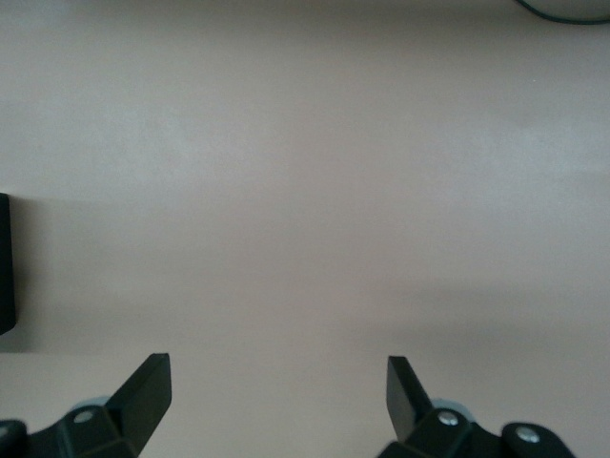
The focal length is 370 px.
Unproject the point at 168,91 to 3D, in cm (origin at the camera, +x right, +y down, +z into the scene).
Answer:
(-21.8, -21.8, 57.5)

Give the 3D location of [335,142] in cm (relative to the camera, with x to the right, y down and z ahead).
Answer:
(4.5, -13.7, 57.8)

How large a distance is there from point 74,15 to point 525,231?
0.79m

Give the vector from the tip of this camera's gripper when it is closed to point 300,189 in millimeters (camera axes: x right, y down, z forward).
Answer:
(0, -125, 420)

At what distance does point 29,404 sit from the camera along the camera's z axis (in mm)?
616

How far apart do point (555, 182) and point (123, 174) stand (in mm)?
686

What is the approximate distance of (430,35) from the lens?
56.4 cm

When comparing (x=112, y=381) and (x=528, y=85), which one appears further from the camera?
(x=112, y=381)

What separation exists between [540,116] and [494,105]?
7.6 centimetres

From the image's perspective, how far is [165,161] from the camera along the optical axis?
58.3 cm

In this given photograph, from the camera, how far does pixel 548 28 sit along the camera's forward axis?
1.841 feet

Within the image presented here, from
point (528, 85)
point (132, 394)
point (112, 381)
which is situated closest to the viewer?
point (132, 394)

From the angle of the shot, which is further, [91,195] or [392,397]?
[91,195]

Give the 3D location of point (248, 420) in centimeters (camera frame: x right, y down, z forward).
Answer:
(-9.9, 31.7, 61.4)

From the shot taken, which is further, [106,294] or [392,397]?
[106,294]

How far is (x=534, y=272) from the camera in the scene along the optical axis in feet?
1.93

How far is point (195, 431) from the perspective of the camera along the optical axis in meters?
0.62

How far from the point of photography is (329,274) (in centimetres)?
59.4

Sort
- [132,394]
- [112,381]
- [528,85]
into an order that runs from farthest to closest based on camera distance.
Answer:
[112,381] > [528,85] > [132,394]

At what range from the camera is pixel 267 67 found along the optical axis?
57.1 centimetres

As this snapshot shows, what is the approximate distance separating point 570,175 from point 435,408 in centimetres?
61.1

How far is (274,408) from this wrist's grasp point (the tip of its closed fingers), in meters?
0.51

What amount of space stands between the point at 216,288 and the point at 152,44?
0.40m

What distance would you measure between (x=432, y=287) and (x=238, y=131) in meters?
0.40

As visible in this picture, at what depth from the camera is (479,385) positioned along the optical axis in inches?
23.75

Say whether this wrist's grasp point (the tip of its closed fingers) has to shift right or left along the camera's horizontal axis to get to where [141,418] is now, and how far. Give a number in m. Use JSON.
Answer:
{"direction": "left", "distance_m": 0.045}

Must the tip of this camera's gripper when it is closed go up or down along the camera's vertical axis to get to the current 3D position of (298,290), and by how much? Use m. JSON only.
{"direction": "down", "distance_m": 0.037}
